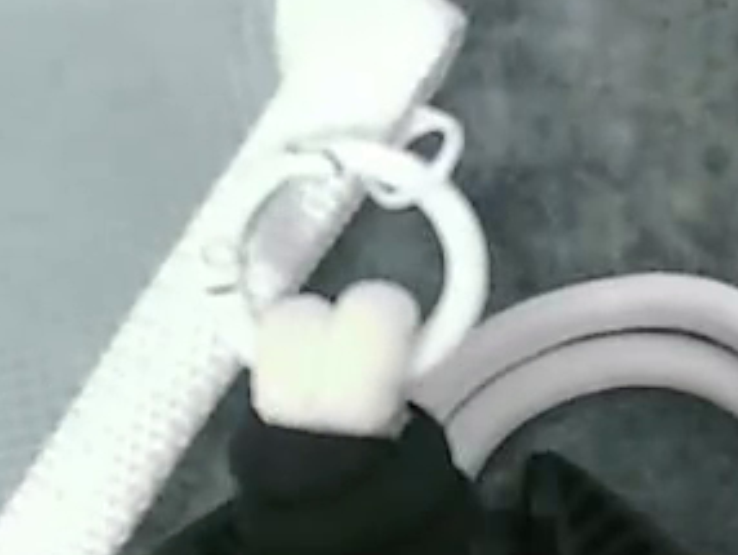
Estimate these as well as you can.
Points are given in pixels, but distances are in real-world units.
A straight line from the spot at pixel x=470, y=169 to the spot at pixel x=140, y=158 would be 43 millimeters long.
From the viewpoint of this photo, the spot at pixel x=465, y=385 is 136 millimeters away.
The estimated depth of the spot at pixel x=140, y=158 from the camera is 151 millimeters.
